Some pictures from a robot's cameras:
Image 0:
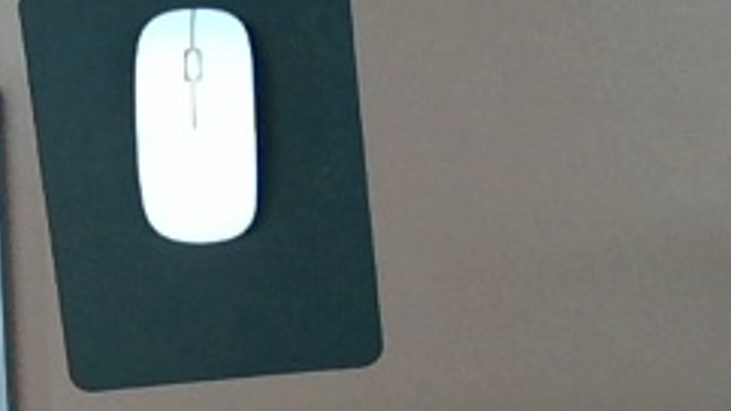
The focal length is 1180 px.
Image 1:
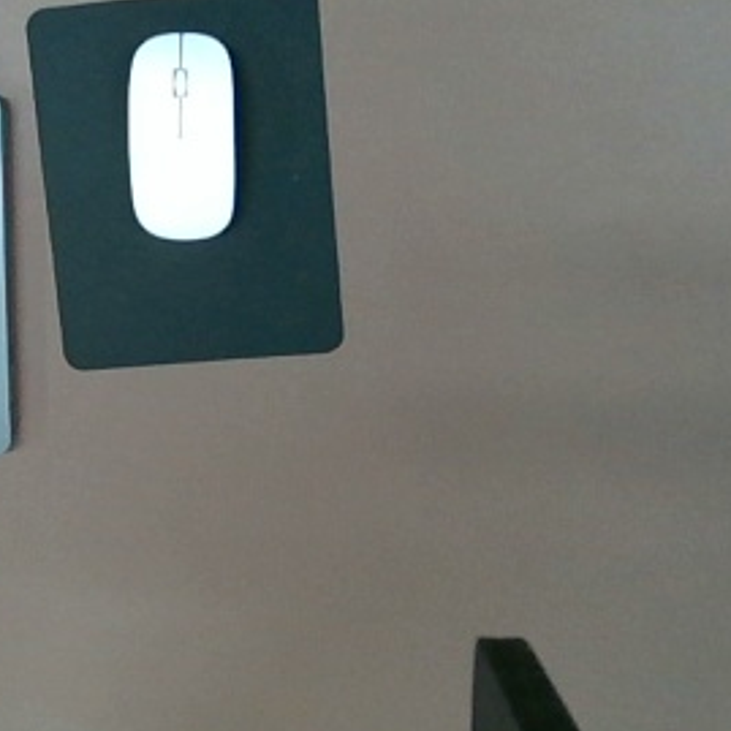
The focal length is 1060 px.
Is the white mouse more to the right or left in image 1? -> left
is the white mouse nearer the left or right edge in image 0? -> left
